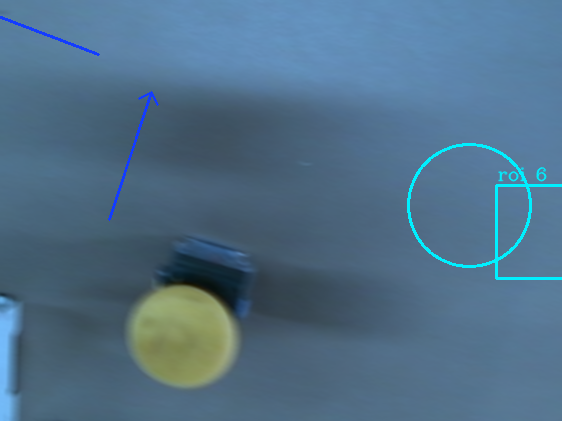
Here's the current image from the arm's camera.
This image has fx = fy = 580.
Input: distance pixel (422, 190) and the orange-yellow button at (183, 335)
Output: About 13.6 centimetres.
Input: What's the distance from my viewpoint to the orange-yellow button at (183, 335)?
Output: About 20.4 centimetres.
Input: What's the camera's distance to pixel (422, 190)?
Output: About 27.6 centimetres.
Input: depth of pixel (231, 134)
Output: About 26.6 centimetres.
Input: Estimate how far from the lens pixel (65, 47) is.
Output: About 25.4 centimetres.
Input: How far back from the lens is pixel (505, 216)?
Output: About 28.1 centimetres.
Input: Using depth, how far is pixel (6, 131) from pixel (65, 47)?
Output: About 4.7 centimetres.
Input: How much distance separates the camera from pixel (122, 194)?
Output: About 27.1 centimetres.
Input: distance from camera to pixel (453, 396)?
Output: About 30.4 centimetres.
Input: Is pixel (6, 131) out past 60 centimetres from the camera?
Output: No.
